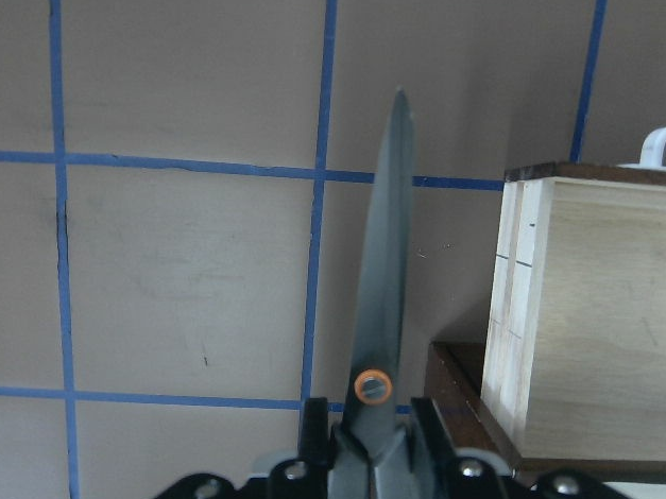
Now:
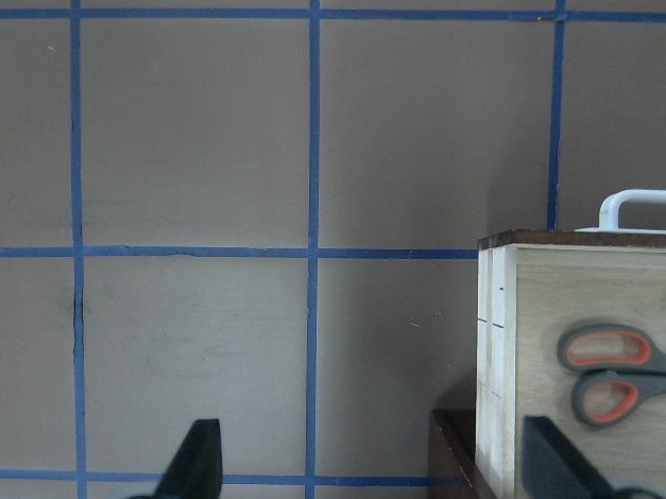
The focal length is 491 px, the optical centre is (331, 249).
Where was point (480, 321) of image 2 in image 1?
[499, 257]
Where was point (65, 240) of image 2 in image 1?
[45, 144]
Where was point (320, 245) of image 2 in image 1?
[328, 167]
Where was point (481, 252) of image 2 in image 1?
[509, 184]
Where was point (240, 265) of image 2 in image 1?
[240, 184]
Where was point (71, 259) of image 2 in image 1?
[52, 166]
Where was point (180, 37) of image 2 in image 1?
out of view
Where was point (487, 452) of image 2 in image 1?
[496, 390]
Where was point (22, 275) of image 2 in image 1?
out of view
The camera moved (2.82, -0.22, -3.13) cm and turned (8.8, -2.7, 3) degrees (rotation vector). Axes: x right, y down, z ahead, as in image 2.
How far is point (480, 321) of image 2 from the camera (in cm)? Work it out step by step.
Same point in image 1: (499, 257)
Lens distortion: small
Corrected for the turn = (499, 257) rotated by (-8.8, 2.7, -3) degrees = (530, 324)
Shift in x = 530 - 480 = 50 px
Pixels from centre = 530 - 331 = 199 px
Depth = (focal length * move right - pixels from centre * move ahead) / shift = (491 * 2.82 - 199 * (-3.13)) / 50 = (1384.62 - (-622.87)) / 50 = 2007.49 / 50 = 40.1 cm
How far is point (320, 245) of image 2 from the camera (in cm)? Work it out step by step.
Same point in image 1: (328, 167)
Lens distortion: small
Corrected for the turn = (328, 167) rotated by (-8.8, 2.7, -3) degrees = (349, 243)
Shift in x = 349 - 320 = 29 px
Pixels from centre = 349 - 331 = 18 px
Depth = (focal length * move right - pixels from centre * move ahead) / shift = (491 * 2.82 - 18 * (-3.13)) / 29 = (1384.62 - (-56.34)) / 29 = 1440.96 / 29 = 49.7 cm
